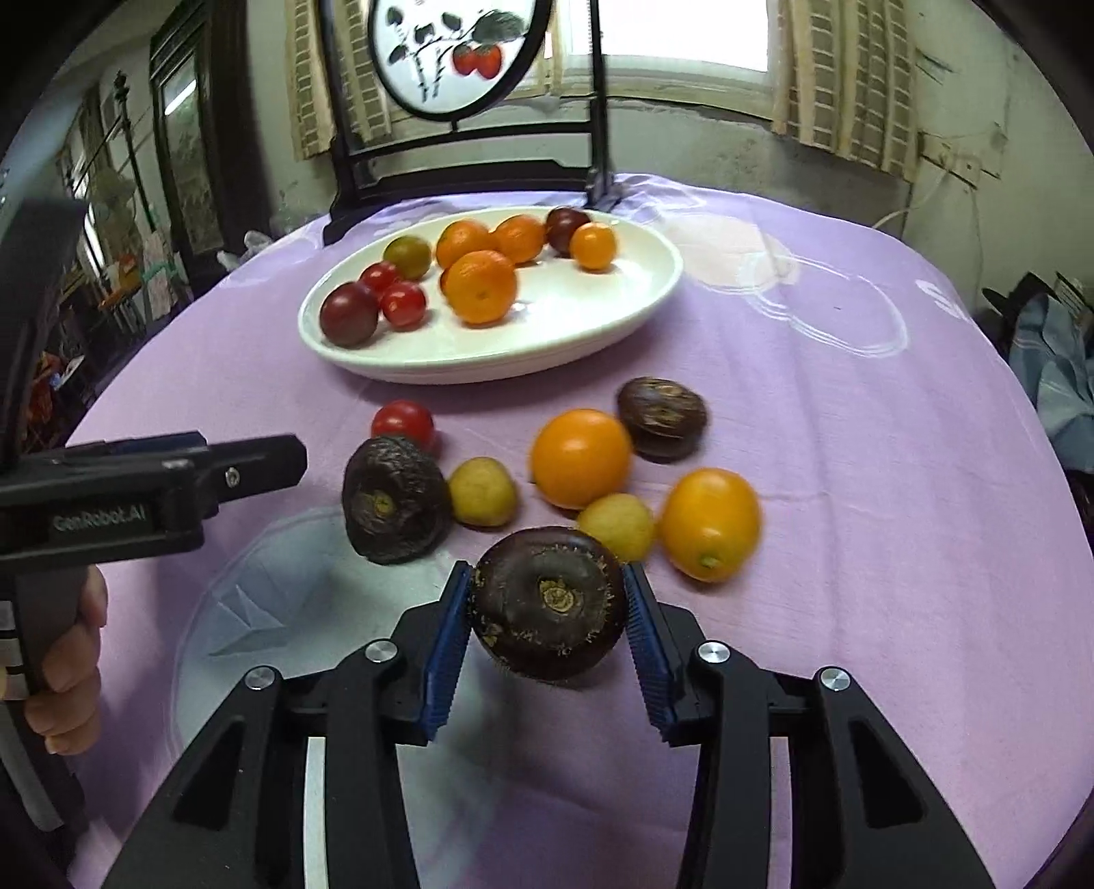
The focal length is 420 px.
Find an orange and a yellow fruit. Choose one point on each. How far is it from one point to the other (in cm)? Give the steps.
Orange: pixel (579, 461), depth ≈ 14.7 cm
Yellow fruit: pixel (617, 520), depth ≈ 13.7 cm
Difference in the image plane ≈ 2.3 cm
Depth difference = 14.7 − 13.7 = 1.0 cm
Distance = √(difference in the image plane² + depth difference²) = √(2.3² + 1.0²) = 2.5 cm
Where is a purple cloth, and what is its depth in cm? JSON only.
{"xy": [890, 556], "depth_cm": 13.1}
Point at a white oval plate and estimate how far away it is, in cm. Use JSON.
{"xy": [567, 313], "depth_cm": 24.8}
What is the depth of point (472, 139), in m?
0.367
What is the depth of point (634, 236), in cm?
28.4
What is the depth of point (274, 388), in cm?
23.4
